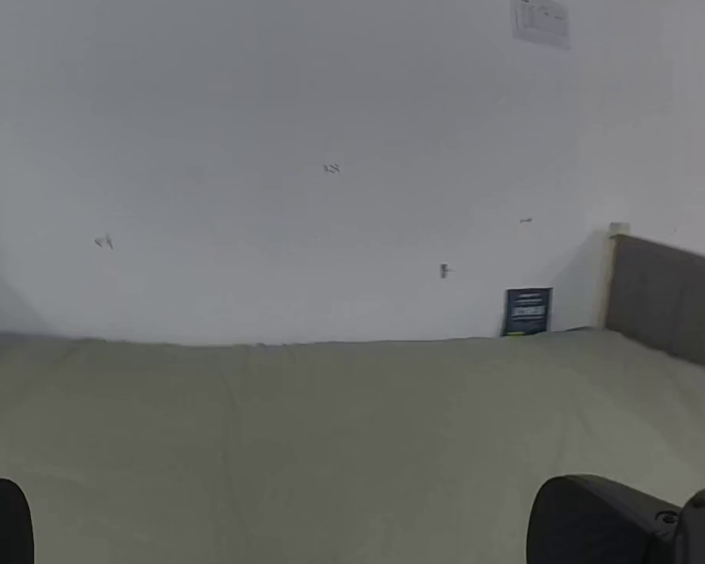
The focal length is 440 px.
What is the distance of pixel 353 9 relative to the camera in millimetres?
1102

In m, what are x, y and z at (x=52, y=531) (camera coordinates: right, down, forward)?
(-0.407, 0.364, 0.457)

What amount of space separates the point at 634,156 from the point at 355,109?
3.360 feet

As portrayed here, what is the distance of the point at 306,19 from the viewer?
42.88 inches

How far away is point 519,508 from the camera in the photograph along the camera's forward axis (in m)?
0.584

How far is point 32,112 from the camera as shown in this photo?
1008 millimetres

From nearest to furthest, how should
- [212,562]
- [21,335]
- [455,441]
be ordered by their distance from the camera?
[212,562] → [455,441] → [21,335]

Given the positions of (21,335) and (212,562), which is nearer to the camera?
(212,562)

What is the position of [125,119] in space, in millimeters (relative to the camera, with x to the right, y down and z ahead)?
(-631, -463, 1071)

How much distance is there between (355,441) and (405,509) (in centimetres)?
19.5

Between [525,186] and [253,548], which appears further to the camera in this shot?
[525,186]

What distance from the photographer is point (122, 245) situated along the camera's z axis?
1.153 m

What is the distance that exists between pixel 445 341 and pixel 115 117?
115.8 centimetres

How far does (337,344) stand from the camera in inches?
49.56

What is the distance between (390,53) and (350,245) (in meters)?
0.567

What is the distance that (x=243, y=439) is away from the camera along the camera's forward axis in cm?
75.6

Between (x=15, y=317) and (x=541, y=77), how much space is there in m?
1.869

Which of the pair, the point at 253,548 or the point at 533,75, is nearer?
the point at 253,548

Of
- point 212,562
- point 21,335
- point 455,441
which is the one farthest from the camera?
point 21,335

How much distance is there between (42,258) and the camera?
111.8cm

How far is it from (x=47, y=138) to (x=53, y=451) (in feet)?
3.026

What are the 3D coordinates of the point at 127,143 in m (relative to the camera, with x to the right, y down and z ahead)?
(-0.627, -0.394, 1.089)

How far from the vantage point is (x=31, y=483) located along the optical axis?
53.5cm
